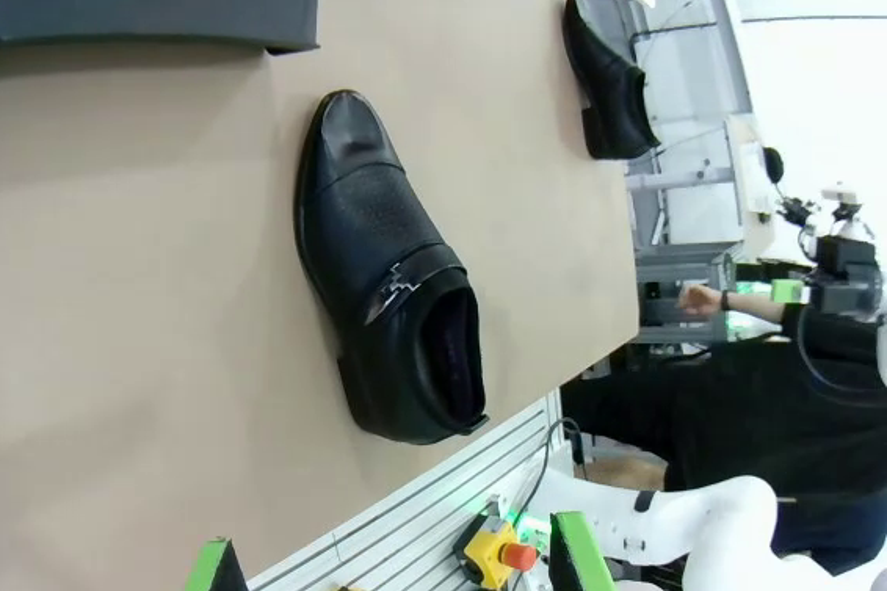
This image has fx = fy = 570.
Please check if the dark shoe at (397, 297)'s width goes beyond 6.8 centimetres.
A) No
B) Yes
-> B
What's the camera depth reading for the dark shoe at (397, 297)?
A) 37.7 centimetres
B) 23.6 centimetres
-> A
